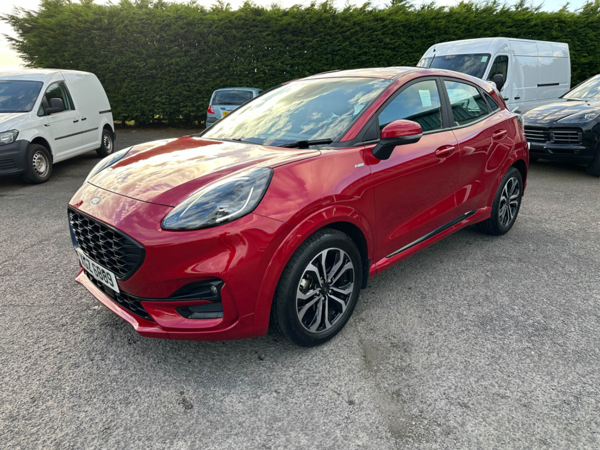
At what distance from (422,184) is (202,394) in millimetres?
2001

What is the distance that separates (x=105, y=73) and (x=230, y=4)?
4.62 metres

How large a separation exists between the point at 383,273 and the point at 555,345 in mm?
1378

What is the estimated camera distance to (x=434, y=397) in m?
2.22

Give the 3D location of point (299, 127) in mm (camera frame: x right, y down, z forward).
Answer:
(-3, -672, 3010)

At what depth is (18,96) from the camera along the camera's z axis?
7.27m

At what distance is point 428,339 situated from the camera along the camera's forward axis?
272cm

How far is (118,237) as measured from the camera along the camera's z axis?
226cm

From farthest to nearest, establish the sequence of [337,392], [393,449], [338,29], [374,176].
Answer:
[338,29]
[374,176]
[337,392]
[393,449]

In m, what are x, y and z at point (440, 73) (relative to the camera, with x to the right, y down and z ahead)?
(1.15, -1.24, 3.61)

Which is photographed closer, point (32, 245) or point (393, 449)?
point (393, 449)

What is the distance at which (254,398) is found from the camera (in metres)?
2.24

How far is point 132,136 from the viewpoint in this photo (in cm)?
1330

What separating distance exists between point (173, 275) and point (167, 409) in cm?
66

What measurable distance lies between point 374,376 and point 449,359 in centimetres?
47

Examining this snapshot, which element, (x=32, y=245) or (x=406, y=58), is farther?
(x=406, y=58)

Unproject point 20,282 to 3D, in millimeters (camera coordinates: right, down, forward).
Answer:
(-2249, 461, 3529)

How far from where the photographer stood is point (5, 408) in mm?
2172

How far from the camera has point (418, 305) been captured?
124 inches

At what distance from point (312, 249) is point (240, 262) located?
45 cm

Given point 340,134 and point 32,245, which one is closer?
point 340,134

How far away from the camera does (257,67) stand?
14.3 metres

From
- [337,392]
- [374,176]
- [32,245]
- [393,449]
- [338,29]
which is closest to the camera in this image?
[393,449]
